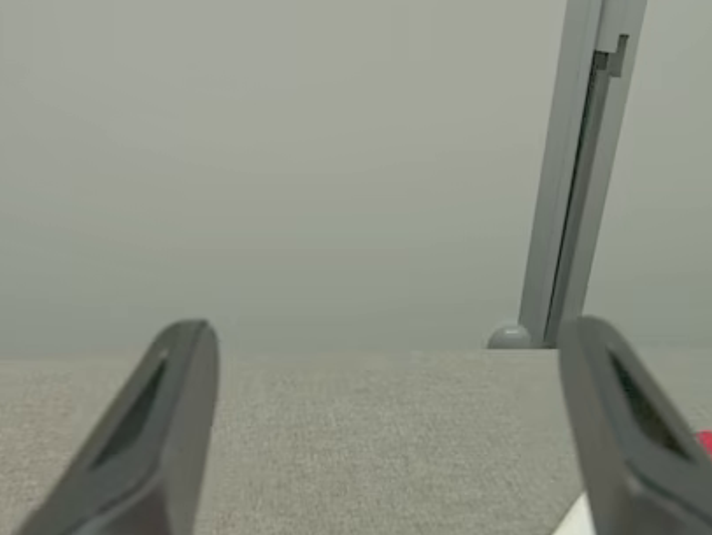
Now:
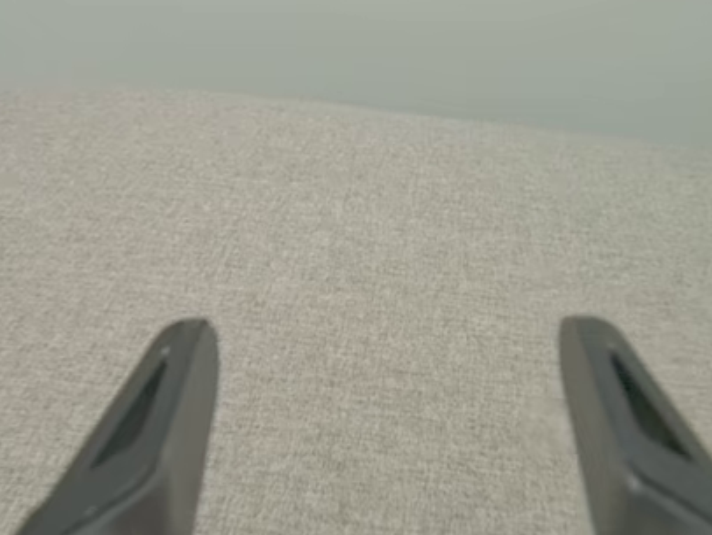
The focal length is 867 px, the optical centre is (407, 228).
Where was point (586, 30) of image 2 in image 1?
[239, 241]
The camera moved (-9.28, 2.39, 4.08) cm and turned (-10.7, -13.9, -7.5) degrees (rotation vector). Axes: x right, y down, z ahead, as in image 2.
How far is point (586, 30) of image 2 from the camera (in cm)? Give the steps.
Match in image 1: (239, 241)
Lens distortion: small
Corrected for the turn = (239, 241) rotated by (10.7, 13.9, 7.5) degrees = (461, 70)
Disparity in x = 461 − 586 = -125 px
Pixels from centre = 461 − 407 = 54 px
Depth = (focal length × move right − pixels from centre × move ahead) ÷ disparity = (867 × (-9.28) − 54 × 4.08) ÷ (-125) = (-8045.76 − 220.32) ÷ (-125) = -8266.08 ÷ (-125) = 66.1 cm
